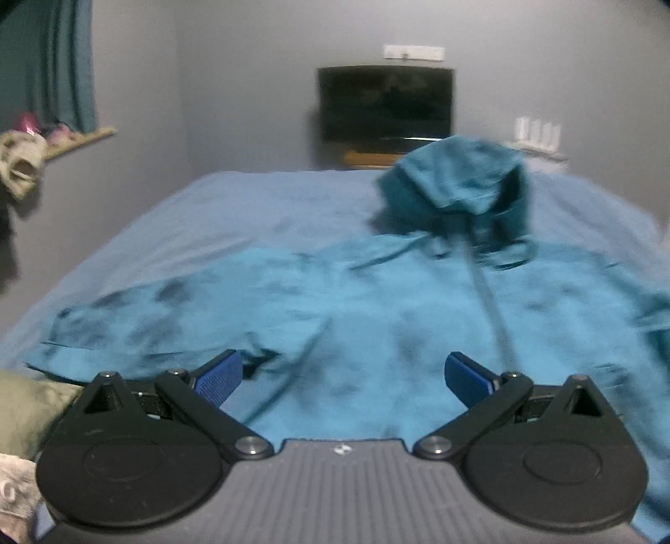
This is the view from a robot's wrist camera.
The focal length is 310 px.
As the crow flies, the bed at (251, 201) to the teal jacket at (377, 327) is 26.8 in.
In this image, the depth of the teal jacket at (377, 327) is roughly 18.1 in.
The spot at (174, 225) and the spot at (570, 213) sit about 47.7 in from each other.
